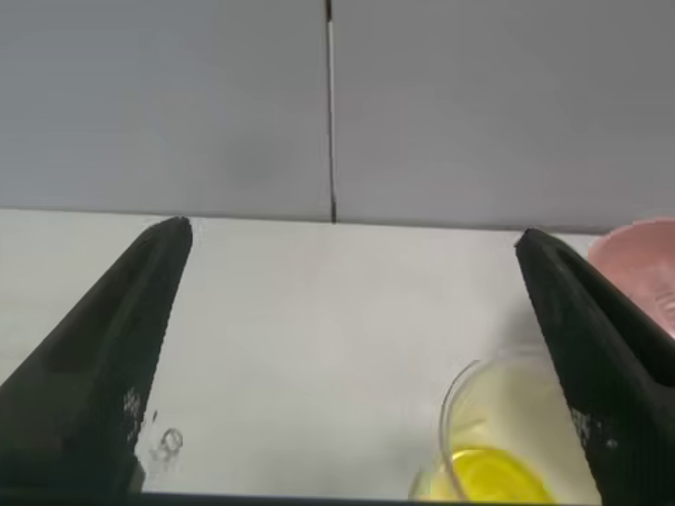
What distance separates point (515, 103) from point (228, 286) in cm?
23.3

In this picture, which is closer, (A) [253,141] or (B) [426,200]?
(A) [253,141]

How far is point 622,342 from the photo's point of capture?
86 mm

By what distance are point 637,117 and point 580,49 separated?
0.07 meters

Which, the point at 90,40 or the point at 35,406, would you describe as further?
the point at 90,40

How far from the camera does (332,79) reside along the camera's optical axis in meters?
0.29

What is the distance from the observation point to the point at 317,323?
318 mm

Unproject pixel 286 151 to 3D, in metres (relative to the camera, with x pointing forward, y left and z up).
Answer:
(0.334, 0.038, 0.075)

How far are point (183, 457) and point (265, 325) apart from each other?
98 millimetres

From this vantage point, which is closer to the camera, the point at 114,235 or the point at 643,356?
the point at 643,356

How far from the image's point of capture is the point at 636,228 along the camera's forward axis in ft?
0.90

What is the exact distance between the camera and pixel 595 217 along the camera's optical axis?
357mm

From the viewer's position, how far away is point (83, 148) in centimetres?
34.6

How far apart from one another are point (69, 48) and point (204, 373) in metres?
0.23

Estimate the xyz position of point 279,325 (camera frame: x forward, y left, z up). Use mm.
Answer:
(317, 41, -51)

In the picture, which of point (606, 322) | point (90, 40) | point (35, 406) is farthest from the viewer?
point (90, 40)

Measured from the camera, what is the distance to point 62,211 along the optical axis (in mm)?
400

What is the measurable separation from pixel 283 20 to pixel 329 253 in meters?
0.17

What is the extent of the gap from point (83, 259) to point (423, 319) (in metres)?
0.27

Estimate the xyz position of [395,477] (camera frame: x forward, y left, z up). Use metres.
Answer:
(0.250, -0.032, -0.123)

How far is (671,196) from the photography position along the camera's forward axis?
1.112 ft

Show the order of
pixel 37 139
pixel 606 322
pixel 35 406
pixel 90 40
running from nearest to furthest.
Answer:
1. pixel 35 406
2. pixel 606 322
3. pixel 90 40
4. pixel 37 139

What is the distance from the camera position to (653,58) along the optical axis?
270 mm
